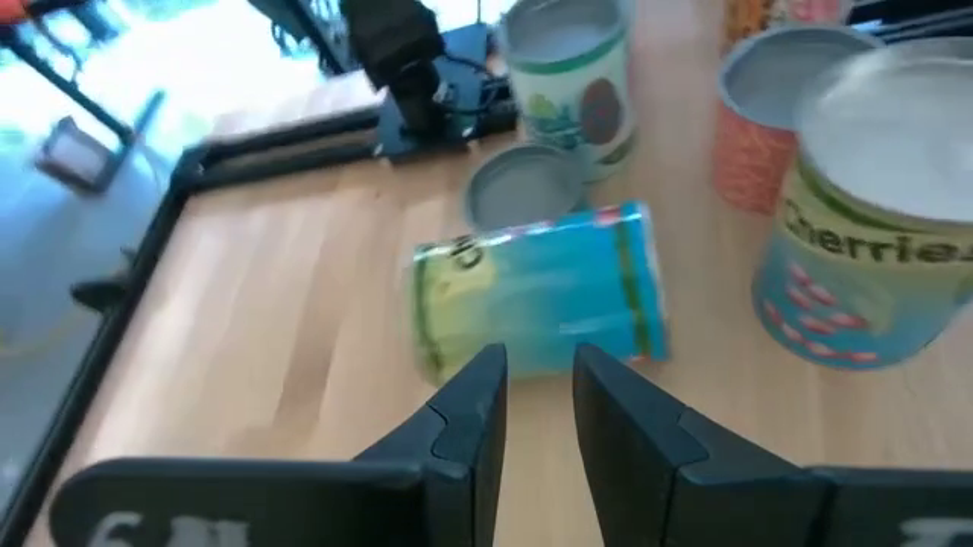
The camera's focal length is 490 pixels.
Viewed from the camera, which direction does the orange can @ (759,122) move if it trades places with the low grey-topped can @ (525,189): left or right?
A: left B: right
A
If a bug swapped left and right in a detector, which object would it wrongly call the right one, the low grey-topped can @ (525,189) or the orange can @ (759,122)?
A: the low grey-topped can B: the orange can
A
